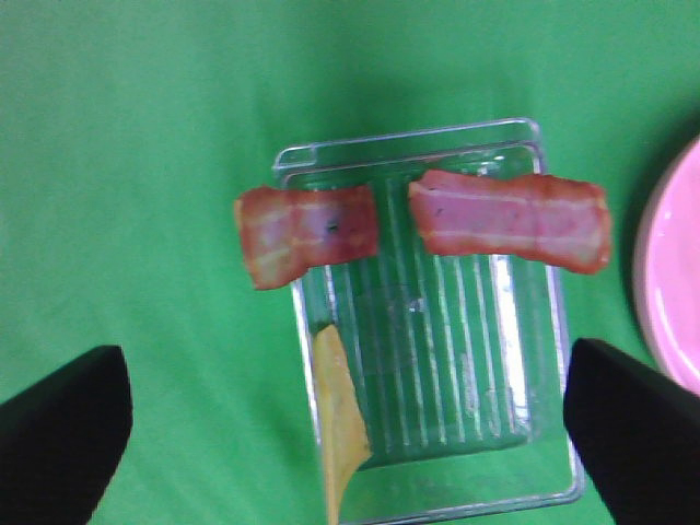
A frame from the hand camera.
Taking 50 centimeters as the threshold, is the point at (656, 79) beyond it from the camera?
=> No
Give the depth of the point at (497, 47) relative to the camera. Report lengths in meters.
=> 0.312 meters or so.
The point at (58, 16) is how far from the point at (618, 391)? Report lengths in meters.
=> Straight line: 0.325 meters.
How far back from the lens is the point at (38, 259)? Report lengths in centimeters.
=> I'd estimate 30.8 centimeters.
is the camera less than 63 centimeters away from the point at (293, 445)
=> Yes
